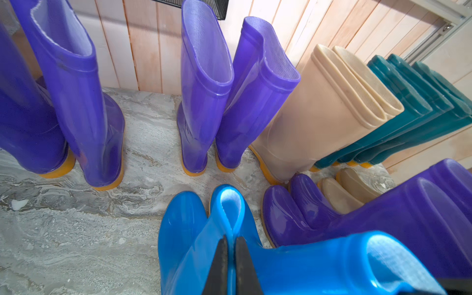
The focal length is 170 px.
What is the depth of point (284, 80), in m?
0.195
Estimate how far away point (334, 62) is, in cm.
27.6
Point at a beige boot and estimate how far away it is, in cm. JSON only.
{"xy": [330, 112], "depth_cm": 25.7}
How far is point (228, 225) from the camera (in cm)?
9.5
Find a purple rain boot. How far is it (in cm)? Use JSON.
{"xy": [268, 78], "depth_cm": 20.1}
